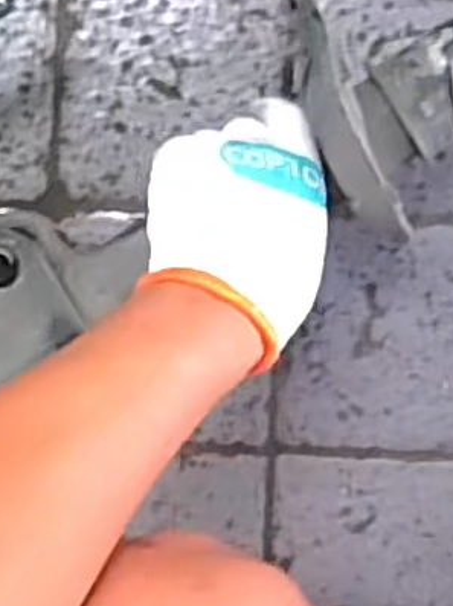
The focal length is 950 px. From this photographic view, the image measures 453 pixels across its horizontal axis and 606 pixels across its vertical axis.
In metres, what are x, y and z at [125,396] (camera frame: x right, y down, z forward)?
(-0.039, 0.036, 0.384)

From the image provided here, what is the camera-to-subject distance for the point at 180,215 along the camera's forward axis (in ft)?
1.561

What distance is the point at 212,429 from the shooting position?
640 mm

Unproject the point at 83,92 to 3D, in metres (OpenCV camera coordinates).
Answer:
(-0.095, -0.140, 0.625)

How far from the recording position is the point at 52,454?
1.187 ft

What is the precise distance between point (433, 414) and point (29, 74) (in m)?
0.350

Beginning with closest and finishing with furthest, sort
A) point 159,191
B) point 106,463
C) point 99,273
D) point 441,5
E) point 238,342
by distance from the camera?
point 106,463 < point 238,342 < point 159,191 < point 99,273 < point 441,5

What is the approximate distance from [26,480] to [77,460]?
0.070 feet

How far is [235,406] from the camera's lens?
0.639 metres

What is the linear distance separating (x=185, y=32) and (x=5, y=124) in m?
0.134

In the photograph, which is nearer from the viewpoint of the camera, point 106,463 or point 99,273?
point 106,463

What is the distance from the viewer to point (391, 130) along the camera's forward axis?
519 millimetres

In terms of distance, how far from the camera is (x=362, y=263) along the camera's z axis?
63.2 cm

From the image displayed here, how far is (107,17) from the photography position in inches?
24.51

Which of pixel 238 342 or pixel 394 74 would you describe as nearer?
pixel 238 342

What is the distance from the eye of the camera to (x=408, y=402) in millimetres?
639

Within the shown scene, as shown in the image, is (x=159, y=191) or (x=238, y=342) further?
(x=159, y=191)

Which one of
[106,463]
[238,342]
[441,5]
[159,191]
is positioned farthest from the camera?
[441,5]

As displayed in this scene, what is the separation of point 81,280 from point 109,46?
0.168 metres

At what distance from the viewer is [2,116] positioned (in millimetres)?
628

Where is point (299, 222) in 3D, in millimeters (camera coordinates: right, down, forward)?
(37, -41, 485)

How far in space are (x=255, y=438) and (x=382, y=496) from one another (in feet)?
0.299

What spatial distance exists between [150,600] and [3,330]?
0.799 ft
